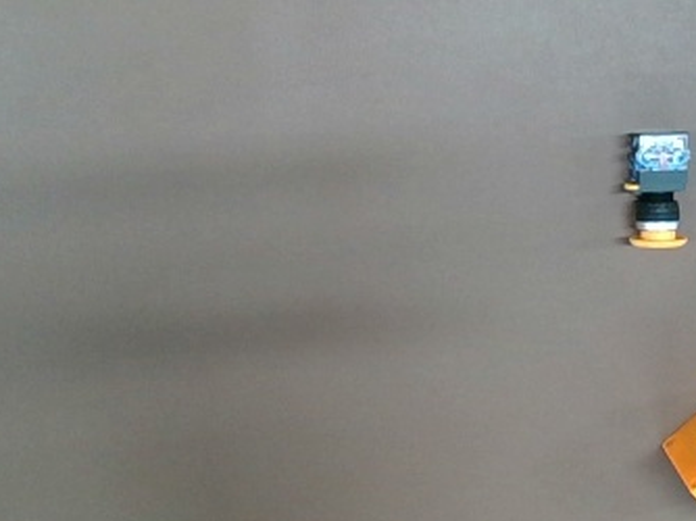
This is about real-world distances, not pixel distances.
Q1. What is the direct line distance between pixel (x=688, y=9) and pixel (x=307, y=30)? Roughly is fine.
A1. 25 cm

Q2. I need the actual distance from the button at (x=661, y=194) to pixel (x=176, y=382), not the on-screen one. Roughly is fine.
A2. 37 cm

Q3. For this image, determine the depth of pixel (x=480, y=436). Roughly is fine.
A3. 59 cm

